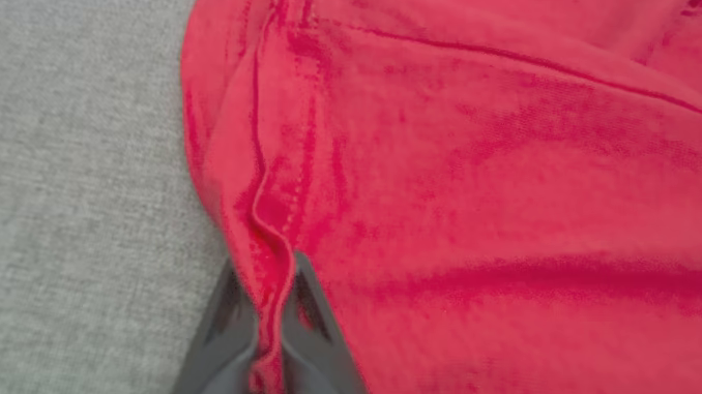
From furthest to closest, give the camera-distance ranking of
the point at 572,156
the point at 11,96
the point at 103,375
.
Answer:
the point at 572,156, the point at 11,96, the point at 103,375

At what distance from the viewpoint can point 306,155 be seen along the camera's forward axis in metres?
0.119

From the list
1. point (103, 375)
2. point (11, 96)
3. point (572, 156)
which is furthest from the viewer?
point (572, 156)

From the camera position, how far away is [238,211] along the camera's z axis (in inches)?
3.92

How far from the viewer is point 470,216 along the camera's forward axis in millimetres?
120

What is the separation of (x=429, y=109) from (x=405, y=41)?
2.4 cm

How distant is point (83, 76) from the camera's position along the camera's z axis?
0.121 metres

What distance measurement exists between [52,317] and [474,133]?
10.6cm

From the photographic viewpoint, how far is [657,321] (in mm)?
113

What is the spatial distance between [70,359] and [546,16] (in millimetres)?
186

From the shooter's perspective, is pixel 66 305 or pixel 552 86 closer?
pixel 66 305

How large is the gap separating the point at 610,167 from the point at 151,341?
4.65 inches

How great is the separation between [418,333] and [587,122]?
7.9 cm

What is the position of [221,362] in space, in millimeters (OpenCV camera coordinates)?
(-19, 24, 71)

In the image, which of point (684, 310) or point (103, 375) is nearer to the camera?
point (103, 375)

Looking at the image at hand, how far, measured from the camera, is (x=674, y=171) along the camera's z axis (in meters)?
0.139

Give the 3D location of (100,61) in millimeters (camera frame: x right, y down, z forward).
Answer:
(-64, -35, 126)

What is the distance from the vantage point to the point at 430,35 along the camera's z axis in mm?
153

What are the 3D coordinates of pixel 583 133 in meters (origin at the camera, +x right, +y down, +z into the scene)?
(0.059, -0.016, 0.141)

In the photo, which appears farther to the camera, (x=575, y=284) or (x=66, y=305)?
(x=575, y=284)

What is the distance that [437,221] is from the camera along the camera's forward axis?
0.117 meters

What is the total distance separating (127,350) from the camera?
0.082 metres

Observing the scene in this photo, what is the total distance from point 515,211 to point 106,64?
10.7 cm
